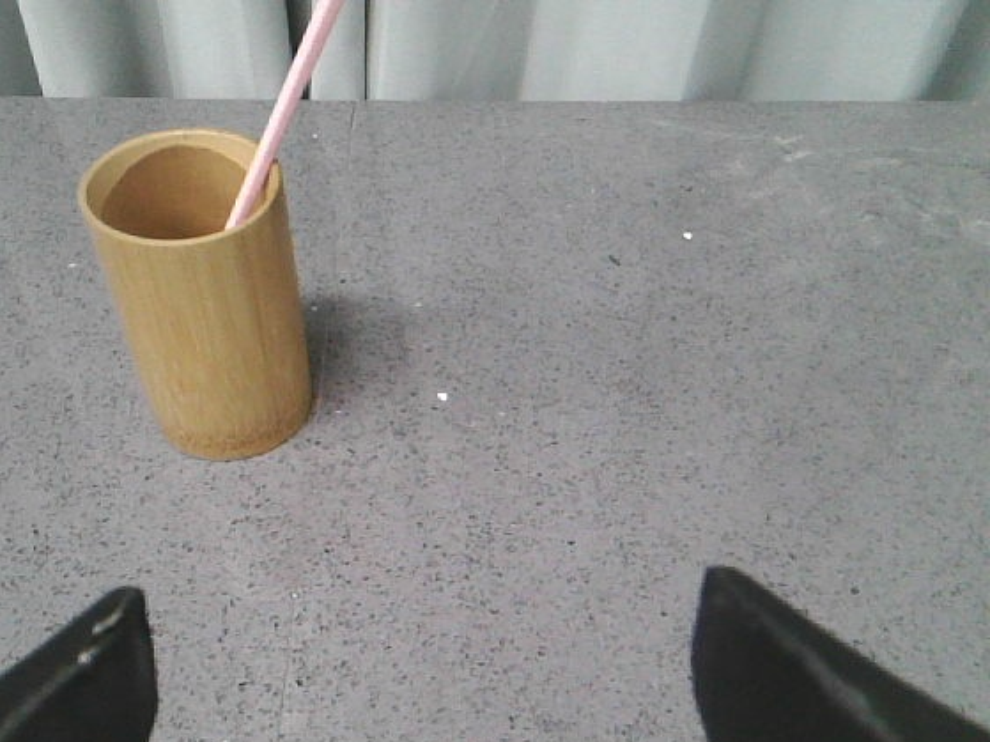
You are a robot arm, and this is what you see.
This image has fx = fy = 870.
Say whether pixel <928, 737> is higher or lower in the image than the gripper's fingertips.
Pixel <928, 737> is lower in the image.
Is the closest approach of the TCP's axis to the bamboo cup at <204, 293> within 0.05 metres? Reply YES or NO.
NO
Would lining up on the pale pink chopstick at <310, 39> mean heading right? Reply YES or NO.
NO
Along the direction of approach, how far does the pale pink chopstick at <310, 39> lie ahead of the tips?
In the gripper's forward direction, the gap from the tips to the pale pink chopstick at <310, 39> measures 0.251 metres.
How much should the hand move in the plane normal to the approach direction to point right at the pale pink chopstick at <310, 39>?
The in-plane displacement from the gripper axis to the pale pink chopstick at <310, 39> amounts to 0.044 metres left and 0.083 metres up.
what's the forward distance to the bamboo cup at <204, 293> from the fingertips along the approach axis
Measured along the approach axis, the fingertips are short of the bamboo cup at <204, 293> by 0.227 metres.
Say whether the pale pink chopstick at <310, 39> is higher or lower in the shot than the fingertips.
The pale pink chopstick at <310, 39> is higher in the shot.
